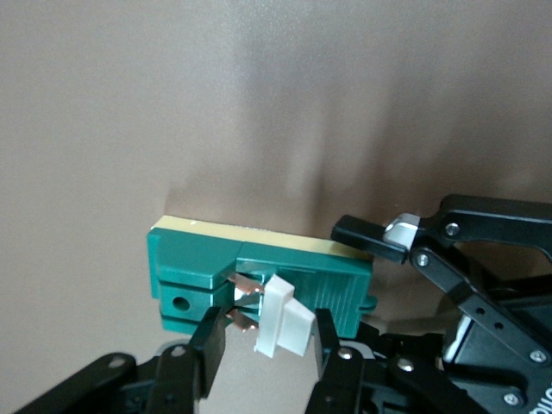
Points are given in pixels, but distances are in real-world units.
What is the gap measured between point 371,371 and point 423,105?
0.381ft

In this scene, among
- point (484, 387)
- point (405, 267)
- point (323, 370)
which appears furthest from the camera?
point (405, 267)

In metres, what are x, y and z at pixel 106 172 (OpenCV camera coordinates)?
(-0.098, -0.020, 0.189)

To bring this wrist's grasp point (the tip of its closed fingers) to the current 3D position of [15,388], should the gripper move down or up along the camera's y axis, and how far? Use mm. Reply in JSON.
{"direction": "down", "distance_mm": 89}

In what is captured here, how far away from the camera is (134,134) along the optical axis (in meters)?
0.178

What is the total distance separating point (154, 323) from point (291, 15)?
20.3 cm

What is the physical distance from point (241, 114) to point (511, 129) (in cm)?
12.7

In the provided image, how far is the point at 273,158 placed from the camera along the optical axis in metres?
0.172

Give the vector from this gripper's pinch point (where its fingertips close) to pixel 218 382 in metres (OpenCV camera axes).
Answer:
(-0.033, 0.067, 0.077)

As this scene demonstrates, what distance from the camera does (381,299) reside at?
0.195m

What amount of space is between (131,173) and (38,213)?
7.3 cm

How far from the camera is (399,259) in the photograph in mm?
151

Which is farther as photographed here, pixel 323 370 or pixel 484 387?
pixel 484 387

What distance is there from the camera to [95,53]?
0.165m

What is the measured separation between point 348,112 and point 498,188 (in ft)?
0.271

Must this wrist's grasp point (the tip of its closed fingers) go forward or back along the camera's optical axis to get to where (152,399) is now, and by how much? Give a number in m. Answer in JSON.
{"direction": "back", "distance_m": 0.075}

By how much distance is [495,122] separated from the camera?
0.152m

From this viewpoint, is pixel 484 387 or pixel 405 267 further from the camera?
pixel 405 267

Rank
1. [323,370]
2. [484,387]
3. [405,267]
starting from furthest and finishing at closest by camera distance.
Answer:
[405,267] > [484,387] > [323,370]

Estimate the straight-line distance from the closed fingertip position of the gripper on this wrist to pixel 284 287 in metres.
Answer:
0.028

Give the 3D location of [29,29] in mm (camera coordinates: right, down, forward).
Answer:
(-124, -89, 165)

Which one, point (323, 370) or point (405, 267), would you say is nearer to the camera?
point (323, 370)

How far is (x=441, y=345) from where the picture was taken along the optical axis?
0.176 m

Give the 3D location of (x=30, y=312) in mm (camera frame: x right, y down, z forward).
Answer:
(-180, 76, 240)

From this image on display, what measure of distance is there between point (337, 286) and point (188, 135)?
108 mm

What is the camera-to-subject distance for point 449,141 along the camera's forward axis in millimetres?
157

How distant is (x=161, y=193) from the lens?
189mm
